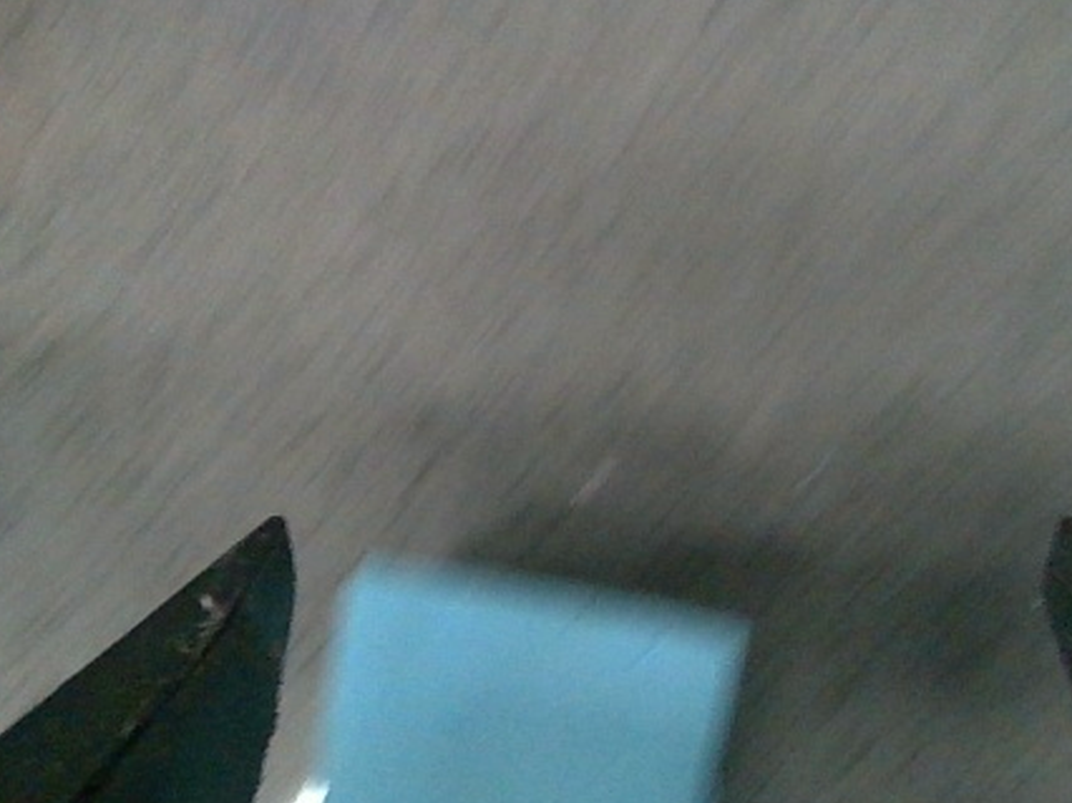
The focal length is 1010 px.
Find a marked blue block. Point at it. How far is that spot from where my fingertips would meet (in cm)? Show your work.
Where the fingertips would meet: at (648, 547), depth ≈ 10.0 cm
Marked blue block: at (527, 731), depth ≈ 14.2 cm
Ahead = object depth - fingertip depth = 14.2 - 10.0 = 4.2 cm
Right of the fingertips ≈ -1.4 cm
Down from the fingertips ≈ 3.6 cm
Total distance = √(ahead² + right² + down²) = √(4.2² + (-1.4)² + 3.6²) = 5.7 cm
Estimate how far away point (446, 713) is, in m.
0.14
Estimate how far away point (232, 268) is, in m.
0.23
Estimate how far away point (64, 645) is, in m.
0.21
